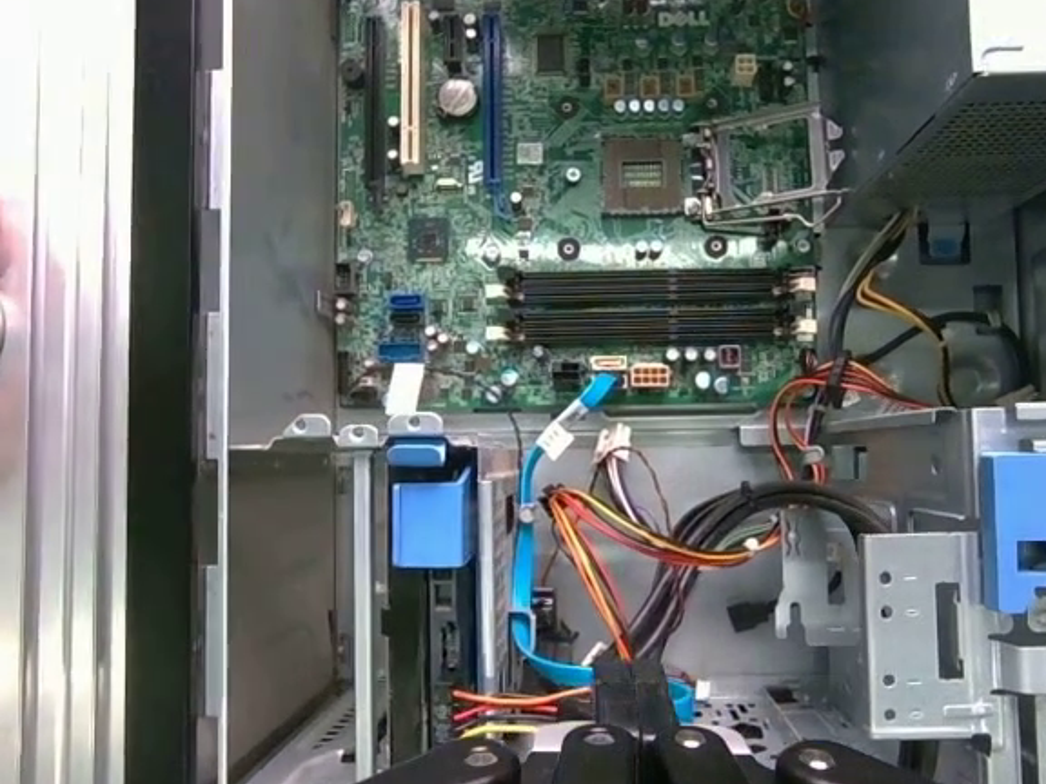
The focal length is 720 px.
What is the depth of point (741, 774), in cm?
10.2
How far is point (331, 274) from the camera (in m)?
0.366
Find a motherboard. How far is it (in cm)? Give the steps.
Pixel: (583, 153)
Edges: (340, 191), (827, 191)
Apparent span = 827 - 340 = 487 px
Real span ≈ 24.5 cm
Distance = focal length * real span / apparent span = 720 * 24.5 / 487 = 36.2 cm
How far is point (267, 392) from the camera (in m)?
0.302
